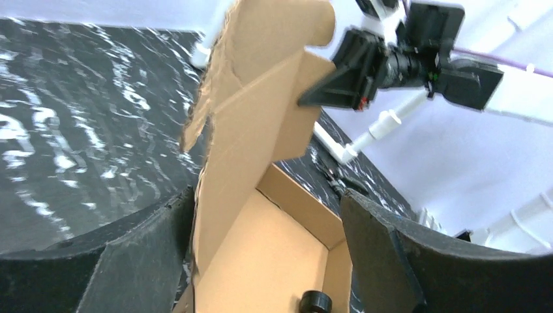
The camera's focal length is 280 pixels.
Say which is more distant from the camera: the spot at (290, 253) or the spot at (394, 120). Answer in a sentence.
Between the spot at (290, 253) and the spot at (394, 120), the object deeper in the scene is the spot at (394, 120).
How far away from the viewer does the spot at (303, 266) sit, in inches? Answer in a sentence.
Relative to the camera, the spot at (303, 266) sits at a depth of 17.3 inches.
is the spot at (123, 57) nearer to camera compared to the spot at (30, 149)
no
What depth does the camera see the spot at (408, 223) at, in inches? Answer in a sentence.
In camera coordinates, the spot at (408, 223) has a depth of 3.7 inches.
